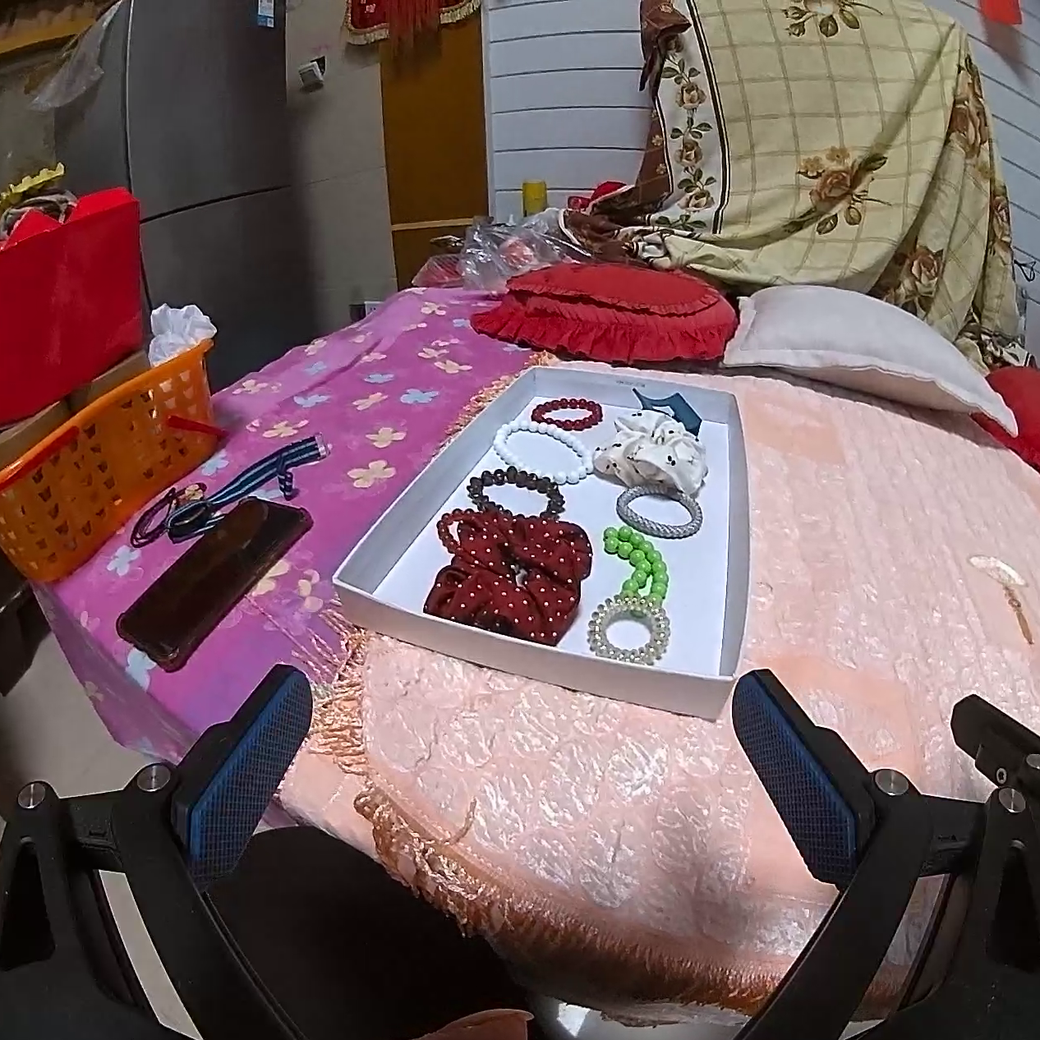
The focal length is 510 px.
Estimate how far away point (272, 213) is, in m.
1.055
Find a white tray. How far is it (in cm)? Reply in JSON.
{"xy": [384, 580], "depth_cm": 29.8}
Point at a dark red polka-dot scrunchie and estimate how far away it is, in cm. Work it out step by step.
Position in the image: (489, 576)
Opposite edges: (449, 564), (579, 586)
Size in the image = √((579 - 449)² + (586 - 564)²) = 132 px
True size ≈ 6.9 cm
Depth = focal length × true size / size in the image = 510 × 6.9 / 132 = 26.7 cm
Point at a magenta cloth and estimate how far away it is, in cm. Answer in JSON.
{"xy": [384, 387], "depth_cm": 55.8}
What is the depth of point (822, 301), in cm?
54.6
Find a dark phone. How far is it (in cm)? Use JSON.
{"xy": [210, 576], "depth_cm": 30.1}
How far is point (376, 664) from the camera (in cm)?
23.6
